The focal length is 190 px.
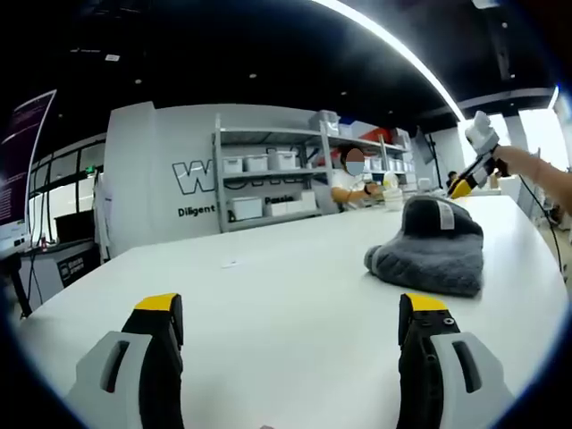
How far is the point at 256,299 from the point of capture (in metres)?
0.24

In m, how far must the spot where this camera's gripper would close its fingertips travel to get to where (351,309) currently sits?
0.11

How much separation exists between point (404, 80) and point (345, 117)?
167.0 centimetres

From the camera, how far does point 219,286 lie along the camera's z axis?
28.7cm

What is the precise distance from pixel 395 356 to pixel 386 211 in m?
1.07

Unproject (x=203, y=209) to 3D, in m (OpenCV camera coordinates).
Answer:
(-1.195, -0.055, 2.450)

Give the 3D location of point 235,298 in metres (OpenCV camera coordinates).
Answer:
(-0.076, 0.121, 0.241)

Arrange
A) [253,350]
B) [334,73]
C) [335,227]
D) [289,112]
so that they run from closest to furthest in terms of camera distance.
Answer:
[253,350] → [335,227] → [334,73] → [289,112]

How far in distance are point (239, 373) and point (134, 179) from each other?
2.77m

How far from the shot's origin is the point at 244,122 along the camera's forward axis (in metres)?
2.72

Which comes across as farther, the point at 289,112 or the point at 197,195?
the point at 289,112

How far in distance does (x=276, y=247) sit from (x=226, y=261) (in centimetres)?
15.9

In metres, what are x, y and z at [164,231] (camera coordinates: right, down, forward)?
(-1.681, 0.248, 2.159)

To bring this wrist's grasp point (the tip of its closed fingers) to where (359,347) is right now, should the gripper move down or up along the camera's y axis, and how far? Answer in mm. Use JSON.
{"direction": "down", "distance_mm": 62}

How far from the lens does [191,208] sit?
2368 millimetres

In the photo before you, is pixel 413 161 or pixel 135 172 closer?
pixel 135 172

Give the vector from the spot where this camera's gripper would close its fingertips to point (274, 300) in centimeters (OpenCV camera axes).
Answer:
(-1.7, 6.4, 10.7)

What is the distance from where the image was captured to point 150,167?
2.03m

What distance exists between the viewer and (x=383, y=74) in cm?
222.8

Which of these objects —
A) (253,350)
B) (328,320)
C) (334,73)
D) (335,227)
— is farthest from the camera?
(334,73)

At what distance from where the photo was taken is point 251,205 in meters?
2.38

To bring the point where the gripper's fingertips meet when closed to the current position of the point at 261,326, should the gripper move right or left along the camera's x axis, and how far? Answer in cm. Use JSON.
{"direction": "left", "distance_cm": 2.7}

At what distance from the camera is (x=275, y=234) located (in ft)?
2.46

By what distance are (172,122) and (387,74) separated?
351.5cm

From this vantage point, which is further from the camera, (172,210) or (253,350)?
(172,210)

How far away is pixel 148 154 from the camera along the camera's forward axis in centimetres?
200.4

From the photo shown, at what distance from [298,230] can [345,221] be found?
25.5 cm
